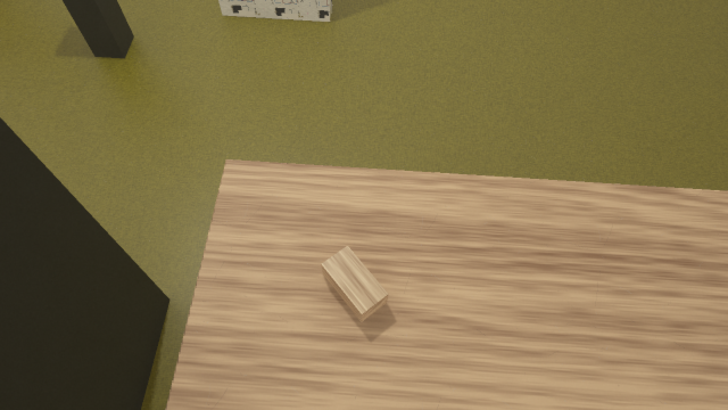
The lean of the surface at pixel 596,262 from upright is 90°.
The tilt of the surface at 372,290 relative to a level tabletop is 0°.
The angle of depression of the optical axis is 60°.
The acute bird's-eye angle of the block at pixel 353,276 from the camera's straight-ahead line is 41°.
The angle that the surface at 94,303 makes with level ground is 90°.
